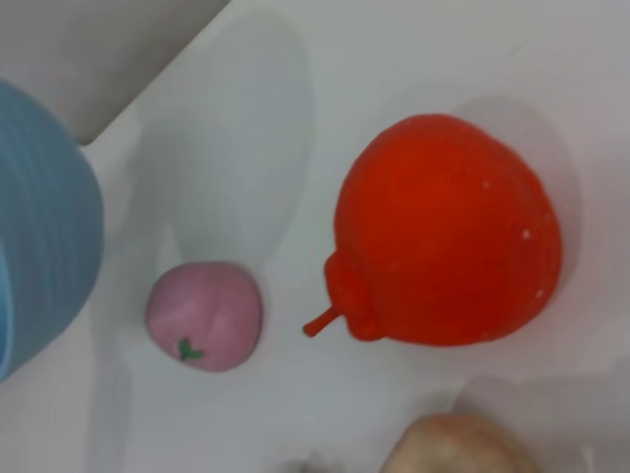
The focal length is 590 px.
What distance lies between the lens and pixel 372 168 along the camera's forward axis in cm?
21.4

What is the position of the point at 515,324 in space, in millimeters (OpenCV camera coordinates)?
(67, 30, 208)

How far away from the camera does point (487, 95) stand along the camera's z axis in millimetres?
247

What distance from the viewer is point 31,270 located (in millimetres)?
248

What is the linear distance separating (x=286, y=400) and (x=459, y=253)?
15.5 cm

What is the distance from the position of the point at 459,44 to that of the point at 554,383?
0.145 metres

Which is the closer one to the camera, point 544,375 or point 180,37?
point 544,375

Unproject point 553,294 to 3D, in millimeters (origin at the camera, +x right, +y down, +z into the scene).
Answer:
(84, 20, 218)

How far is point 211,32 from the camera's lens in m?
0.409

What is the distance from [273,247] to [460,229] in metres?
0.159

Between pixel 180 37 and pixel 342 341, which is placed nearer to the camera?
pixel 342 341

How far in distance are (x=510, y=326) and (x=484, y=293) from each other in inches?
0.84

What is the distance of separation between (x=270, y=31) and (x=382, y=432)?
0.238 metres

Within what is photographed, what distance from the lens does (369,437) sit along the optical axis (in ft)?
0.886

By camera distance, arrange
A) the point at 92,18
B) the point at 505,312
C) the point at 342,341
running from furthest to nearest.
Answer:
the point at 92,18 > the point at 342,341 > the point at 505,312

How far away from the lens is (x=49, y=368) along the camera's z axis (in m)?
0.538

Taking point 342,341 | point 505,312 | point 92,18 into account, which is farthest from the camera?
point 92,18

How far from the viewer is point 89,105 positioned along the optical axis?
20.57 inches

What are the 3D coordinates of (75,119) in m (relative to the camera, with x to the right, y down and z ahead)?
(-0.220, -0.106, 0.537)

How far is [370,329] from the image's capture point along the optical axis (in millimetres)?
230

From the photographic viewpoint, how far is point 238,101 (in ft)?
1.230

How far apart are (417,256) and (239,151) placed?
198mm

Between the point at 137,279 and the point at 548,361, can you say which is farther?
the point at 137,279
